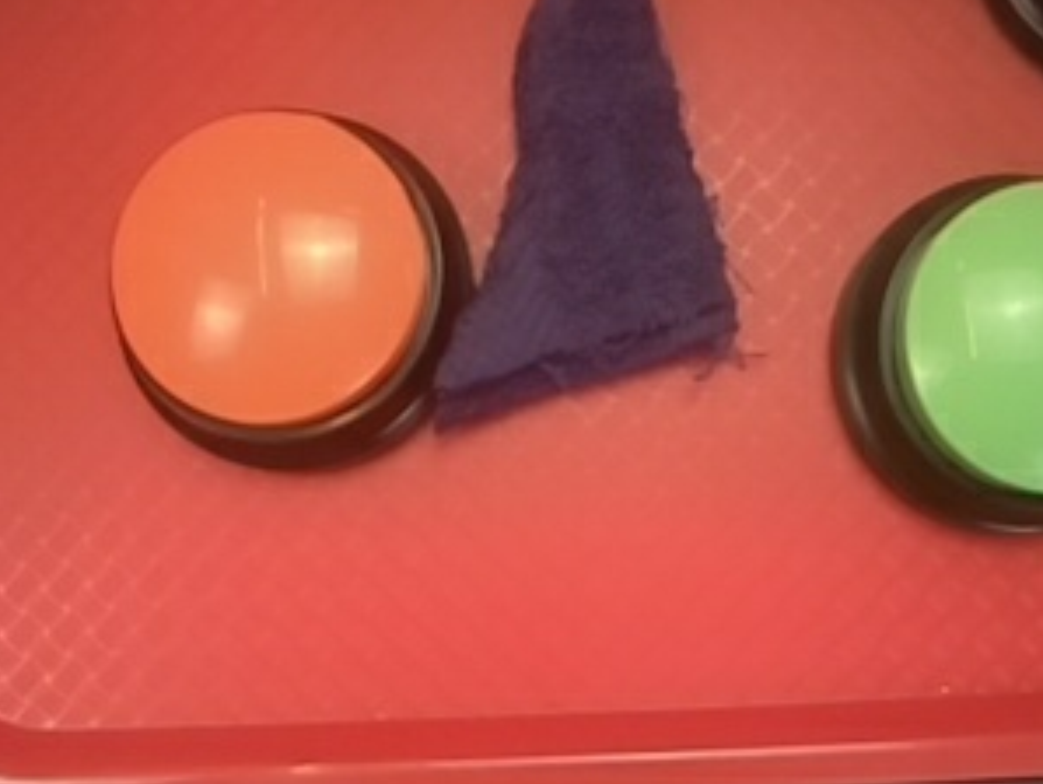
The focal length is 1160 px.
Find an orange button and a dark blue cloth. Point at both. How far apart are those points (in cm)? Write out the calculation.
Orange button: at (274, 281), depth: about 26.1 cm
Dark blue cloth: at (596, 194), depth: about 28.2 cm
Difference across the image: about 7.8 cm
Depth difference = 28.2 - 26.1 = 2.1 cm
Straight-line distance = sqrt(difference across the image^2 + depth difference^2) = sqrt(7.8^2 + 2.1^2) = 8.1 cm
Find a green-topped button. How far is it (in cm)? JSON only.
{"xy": [1034, 348], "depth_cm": 26.1}
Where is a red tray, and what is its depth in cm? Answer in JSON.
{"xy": [575, 701], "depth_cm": 29.1}
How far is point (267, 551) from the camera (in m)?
0.291
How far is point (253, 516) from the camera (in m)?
0.292
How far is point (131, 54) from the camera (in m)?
0.296
